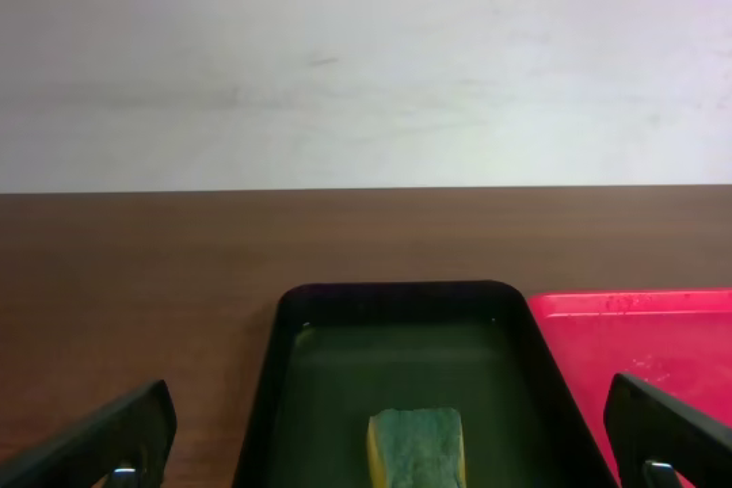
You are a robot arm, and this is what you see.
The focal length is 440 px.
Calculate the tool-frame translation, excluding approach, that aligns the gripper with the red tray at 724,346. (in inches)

Move 10.6 inches right and 6.2 inches down.

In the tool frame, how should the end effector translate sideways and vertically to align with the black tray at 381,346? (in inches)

You'd move 0.4 inches left and 6.0 inches down.

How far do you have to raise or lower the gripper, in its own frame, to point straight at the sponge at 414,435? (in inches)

Move 5.3 inches down.

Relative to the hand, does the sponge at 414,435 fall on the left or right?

Right, no doubt.

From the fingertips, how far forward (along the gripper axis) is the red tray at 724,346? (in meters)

I'd say 0.211 meters.

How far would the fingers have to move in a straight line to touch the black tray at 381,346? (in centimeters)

It's 25.4 centimeters.

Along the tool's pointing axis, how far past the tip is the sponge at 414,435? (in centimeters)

The sponge at 414,435 is 10.5 centimeters ahead.

